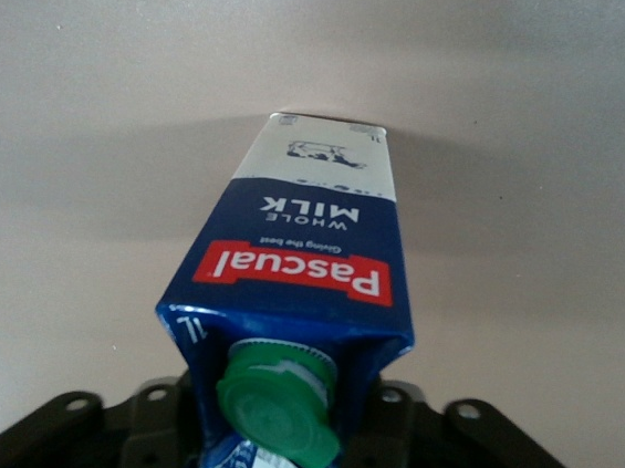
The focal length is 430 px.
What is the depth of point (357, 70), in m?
0.261
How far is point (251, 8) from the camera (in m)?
0.249
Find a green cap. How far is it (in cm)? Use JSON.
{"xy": [277, 384], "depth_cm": 10.4}
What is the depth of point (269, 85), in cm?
26.9
